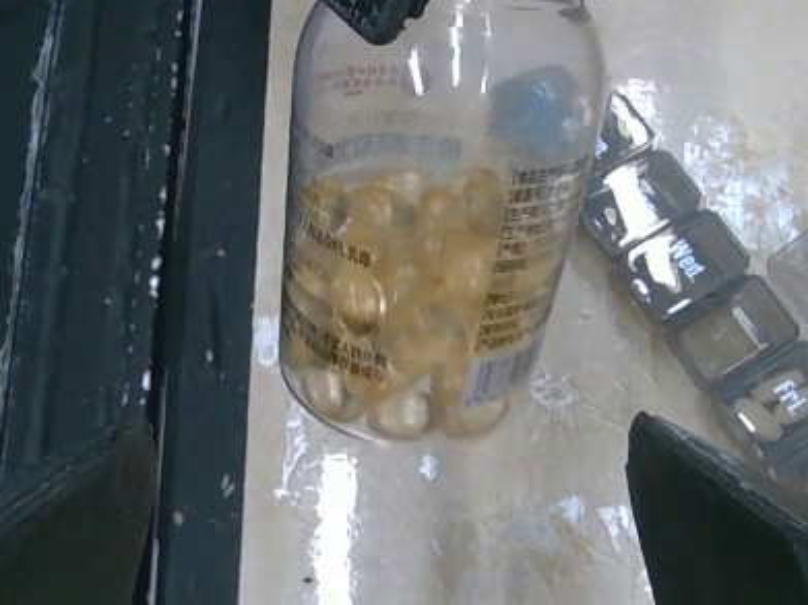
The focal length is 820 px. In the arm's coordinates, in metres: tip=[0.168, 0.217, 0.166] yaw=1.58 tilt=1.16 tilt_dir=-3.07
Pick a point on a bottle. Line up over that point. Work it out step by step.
Bottle: at (443, 147)
Where the gripper would land: (389, 434)
Error right in the image ≈ 0.014 m
Error up in the image ≈ 0.034 m
Image right, in the arm's axes = (cos(yaw), sin(yaw)) = (cos(1.58), sin(1.58)) = (-0.009, 1.000)
Image up, in the arm's axes = (-sin(yaw), cos(yaw)) = (-1.000, -0.009)
Move = error right × image right + error up × image up = 0.014 × (-0.009, 1.000) + 0.034 × (-1.000, -0.009) = (-0.034, 0.014) m
New position = tip + move = (0.168, 0.217) + (-0.034, 0.014) = (0.134, 0.231) m
Distance to move = √((-0.034)² + 0.014²) = 0.037 m
Lined up already (within 0.02 m)? 0.037 ≥ 0.02, so no
